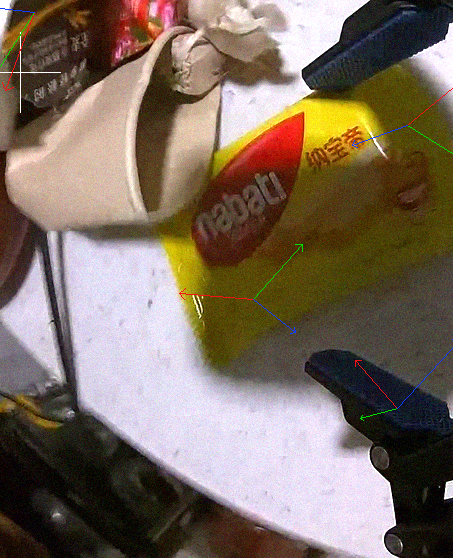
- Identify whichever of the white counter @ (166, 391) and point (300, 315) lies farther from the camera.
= white counter @ (166, 391)
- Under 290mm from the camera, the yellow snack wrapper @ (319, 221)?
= yes
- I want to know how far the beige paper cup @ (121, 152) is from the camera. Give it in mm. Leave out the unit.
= 97
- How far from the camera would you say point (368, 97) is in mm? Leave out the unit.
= 106
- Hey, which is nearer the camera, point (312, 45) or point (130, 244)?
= point (312, 45)
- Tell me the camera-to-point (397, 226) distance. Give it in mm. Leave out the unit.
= 111
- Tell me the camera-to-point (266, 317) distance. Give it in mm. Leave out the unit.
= 136
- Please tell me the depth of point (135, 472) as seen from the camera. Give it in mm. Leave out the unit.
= 702
